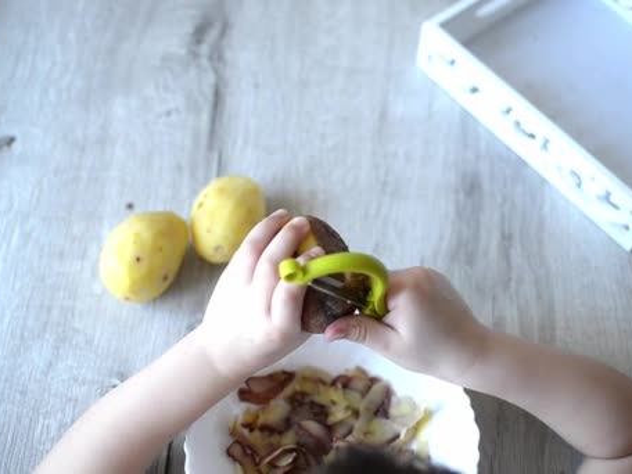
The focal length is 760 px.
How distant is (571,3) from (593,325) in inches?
13.9

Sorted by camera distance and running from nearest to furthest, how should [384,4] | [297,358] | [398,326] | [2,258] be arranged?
[398,326]
[297,358]
[2,258]
[384,4]

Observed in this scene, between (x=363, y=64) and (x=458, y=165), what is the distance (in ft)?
0.51

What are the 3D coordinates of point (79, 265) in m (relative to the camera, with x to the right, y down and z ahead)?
(-0.22, 0.03, 0.69)

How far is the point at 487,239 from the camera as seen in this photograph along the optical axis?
2.33 ft

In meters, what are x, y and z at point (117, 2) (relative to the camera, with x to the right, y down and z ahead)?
(-0.22, -0.26, 0.84)

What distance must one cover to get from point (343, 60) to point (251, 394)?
388 mm

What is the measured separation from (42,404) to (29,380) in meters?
0.02

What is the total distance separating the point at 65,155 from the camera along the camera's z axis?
75 cm

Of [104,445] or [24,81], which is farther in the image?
[24,81]

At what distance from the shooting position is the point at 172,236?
2.17 ft

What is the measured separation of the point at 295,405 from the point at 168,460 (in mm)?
113

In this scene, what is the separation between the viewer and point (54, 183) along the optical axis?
2.40 feet

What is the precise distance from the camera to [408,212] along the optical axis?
0.72m

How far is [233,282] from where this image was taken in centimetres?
51

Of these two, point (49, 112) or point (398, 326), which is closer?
point (398, 326)

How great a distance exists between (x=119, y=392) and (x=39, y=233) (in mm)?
220

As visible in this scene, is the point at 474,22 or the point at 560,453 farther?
the point at 474,22

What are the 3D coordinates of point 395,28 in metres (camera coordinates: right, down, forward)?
(0.09, -0.23, 0.83)

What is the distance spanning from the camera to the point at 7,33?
81 cm

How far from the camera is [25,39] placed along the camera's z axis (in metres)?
0.81

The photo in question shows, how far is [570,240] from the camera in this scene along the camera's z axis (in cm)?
71

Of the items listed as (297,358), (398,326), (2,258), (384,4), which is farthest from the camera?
(384,4)
